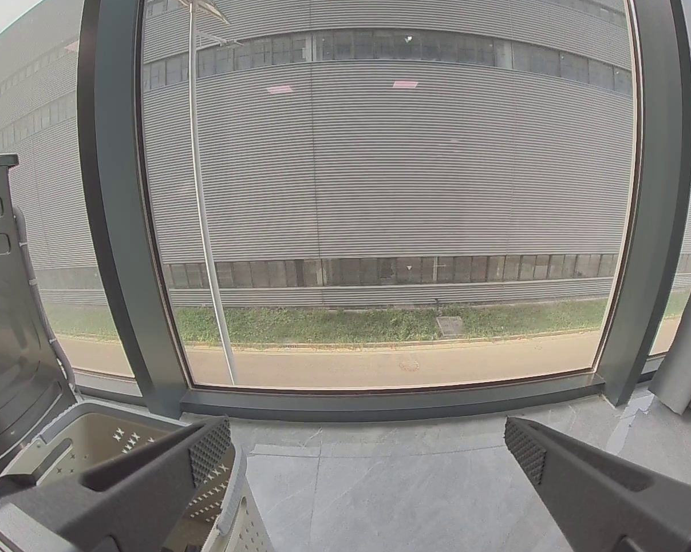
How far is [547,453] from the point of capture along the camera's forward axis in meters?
0.073

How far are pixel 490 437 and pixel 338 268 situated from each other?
0.649 metres

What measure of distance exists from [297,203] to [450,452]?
768mm

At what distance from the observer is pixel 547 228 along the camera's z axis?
712 mm

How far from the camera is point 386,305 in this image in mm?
802

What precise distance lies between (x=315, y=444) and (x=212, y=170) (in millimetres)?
784

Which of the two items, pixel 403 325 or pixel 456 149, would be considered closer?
pixel 456 149

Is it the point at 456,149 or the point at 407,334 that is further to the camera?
the point at 407,334

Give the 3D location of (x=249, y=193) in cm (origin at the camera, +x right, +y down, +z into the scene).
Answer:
(-24.1, -20.6, 71.2)

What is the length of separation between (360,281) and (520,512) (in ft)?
2.275

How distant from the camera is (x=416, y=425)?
2.671 ft

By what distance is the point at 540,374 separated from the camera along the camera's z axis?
0.872 m

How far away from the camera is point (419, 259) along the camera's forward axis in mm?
756

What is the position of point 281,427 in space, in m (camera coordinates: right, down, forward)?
(-0.194, 0.454, 0.831)

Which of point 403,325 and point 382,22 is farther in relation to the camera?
point 403,325

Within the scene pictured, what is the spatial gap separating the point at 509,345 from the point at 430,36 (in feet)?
2.916

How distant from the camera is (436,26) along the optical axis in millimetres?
555

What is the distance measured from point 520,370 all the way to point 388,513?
2.026 ft

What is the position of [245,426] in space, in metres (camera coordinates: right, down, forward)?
(-0.307, 0.460, 0.832)

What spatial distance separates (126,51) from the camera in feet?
1.760

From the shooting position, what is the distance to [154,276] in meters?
0.764
